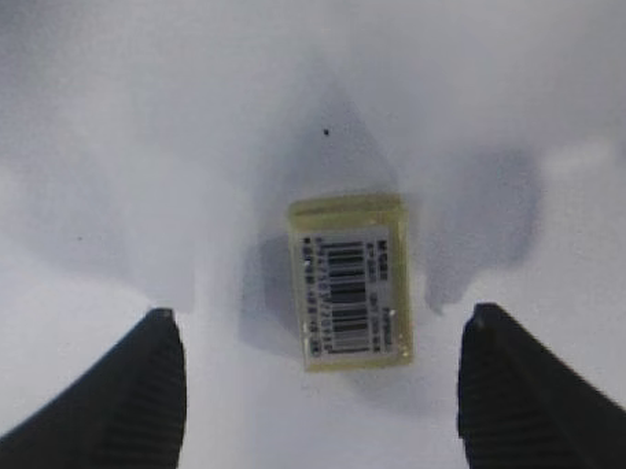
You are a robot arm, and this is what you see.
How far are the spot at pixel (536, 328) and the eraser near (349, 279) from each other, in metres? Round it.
around 0.04m
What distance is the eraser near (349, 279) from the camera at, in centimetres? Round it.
around 13cm
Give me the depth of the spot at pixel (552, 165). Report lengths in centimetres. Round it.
around 13cm
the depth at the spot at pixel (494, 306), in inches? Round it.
around 5in
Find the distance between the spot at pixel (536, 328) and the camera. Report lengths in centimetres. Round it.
around 14cm
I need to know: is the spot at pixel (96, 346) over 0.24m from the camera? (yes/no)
no
